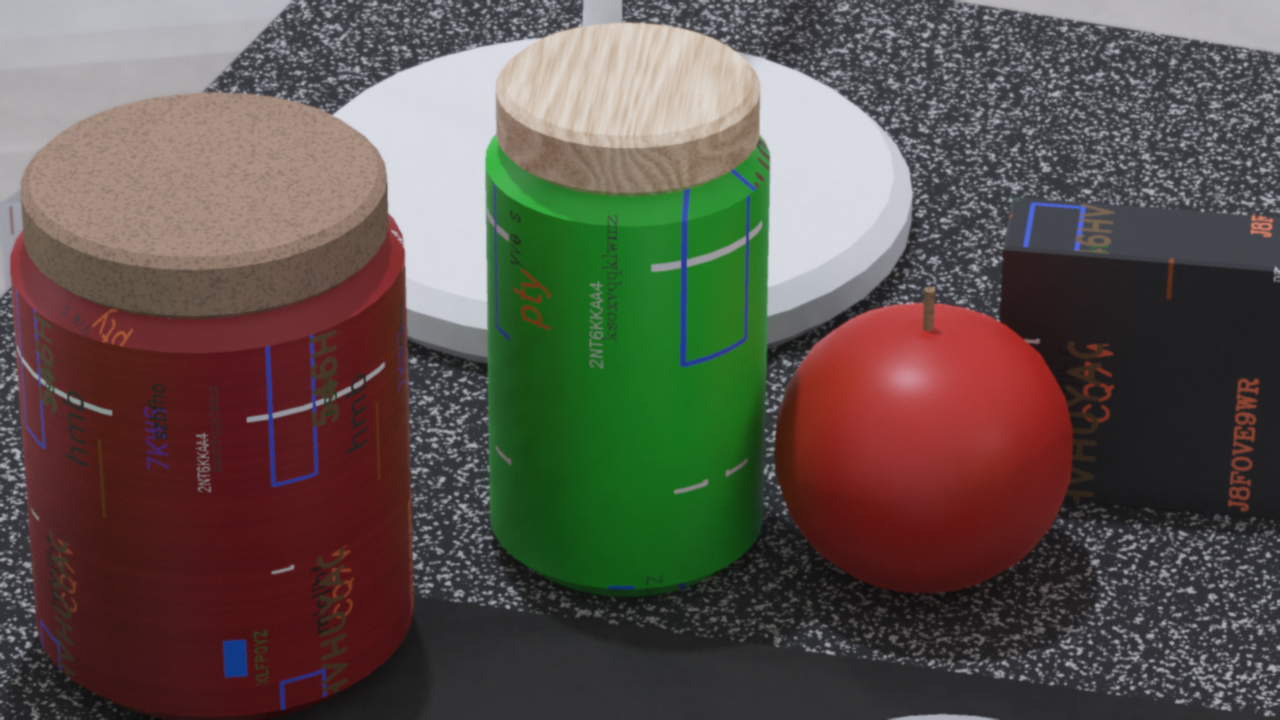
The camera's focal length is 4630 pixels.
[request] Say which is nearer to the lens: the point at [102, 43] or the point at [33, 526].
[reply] point at [33, 526]
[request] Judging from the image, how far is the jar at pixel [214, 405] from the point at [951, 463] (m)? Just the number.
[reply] 0.171
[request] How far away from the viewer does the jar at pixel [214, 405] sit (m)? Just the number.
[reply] 0.972
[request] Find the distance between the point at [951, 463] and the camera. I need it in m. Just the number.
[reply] 1.033
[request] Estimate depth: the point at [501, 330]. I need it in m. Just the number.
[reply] 1.047
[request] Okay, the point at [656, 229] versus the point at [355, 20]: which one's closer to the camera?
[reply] point at [656, 229]
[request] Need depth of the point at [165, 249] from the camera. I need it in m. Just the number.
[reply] 0.963
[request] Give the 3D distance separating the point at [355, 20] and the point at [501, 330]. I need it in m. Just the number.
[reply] 0.299
